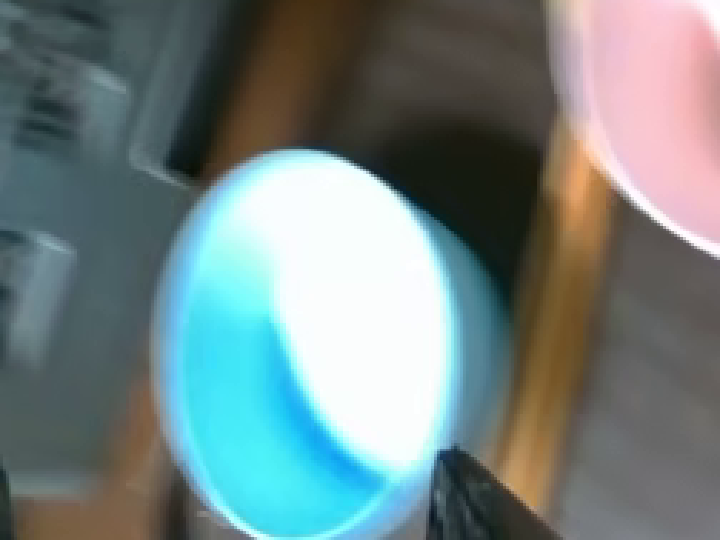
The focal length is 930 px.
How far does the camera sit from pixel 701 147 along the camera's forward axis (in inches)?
9.09

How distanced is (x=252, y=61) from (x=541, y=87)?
132mm

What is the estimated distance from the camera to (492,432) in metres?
0.29

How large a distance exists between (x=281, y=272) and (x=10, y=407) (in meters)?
0.14

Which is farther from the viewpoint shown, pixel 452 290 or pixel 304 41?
pixel 304 41

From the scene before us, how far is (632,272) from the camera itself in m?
0.27

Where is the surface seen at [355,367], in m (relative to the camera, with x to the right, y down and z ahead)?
(-0.003, 0.033, 0.325)

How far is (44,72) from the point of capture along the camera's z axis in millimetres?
325

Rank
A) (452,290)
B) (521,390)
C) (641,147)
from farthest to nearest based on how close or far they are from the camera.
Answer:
(521,390)
(452,290)
(641,147)

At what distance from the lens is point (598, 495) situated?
0.891 feet

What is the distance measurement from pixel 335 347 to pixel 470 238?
0.06 m

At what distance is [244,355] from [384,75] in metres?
0.11

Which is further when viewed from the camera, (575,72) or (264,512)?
(264,512)

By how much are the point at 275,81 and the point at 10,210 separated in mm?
115

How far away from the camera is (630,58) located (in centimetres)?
23.5

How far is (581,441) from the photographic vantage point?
0.28 metres

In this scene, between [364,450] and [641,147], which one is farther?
[364,450]

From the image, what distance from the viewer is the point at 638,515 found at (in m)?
0.27

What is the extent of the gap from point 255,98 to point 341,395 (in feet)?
0.41

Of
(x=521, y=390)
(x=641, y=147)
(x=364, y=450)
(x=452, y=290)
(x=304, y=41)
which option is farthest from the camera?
(x=304, y=41)

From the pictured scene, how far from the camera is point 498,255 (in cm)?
29.5

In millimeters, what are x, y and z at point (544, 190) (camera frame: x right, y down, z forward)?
(53, -24, 286)

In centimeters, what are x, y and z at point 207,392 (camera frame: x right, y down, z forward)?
(-5.4, 4.2, 32.3)
